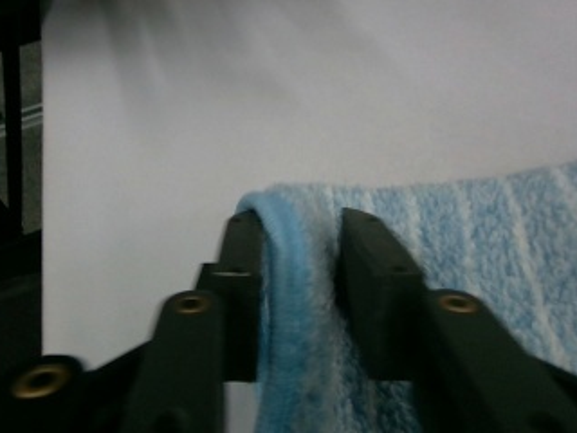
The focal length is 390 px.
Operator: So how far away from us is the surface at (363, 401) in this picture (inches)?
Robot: 3.2 in
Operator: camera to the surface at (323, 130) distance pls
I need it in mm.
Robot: 160 mm
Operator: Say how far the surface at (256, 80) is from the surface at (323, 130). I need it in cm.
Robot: 4.4 cm
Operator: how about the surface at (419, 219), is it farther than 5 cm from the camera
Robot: yes
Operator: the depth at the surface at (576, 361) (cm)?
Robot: 8.5 cm
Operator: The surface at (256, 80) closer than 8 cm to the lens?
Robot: no
